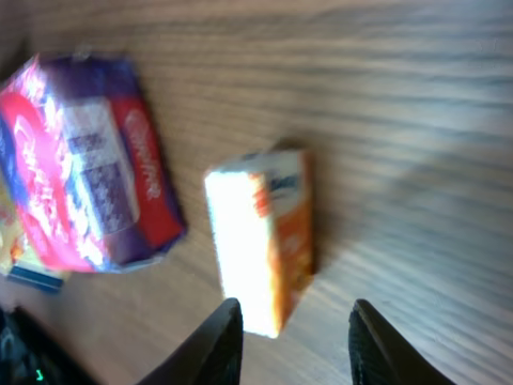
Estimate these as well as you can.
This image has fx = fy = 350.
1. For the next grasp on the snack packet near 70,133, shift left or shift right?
left
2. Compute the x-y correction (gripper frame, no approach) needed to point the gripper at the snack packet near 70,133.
12.2 centimetres to the left and 2.2 centimetres up
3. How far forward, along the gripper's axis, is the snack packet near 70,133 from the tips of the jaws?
approximately 11.0 centimetres
